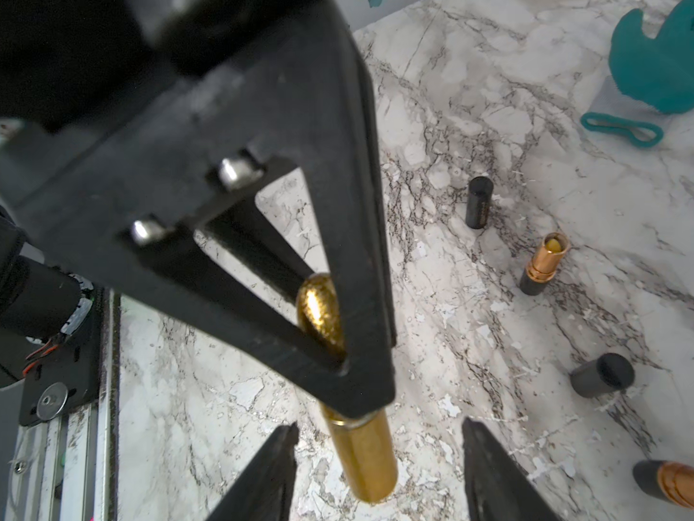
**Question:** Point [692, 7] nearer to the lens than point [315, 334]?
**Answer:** No.

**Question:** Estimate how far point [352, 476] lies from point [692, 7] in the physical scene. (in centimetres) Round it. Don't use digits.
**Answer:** Fifty-four centimetres.

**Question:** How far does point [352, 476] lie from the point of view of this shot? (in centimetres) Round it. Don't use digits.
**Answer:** Ten centimetres.

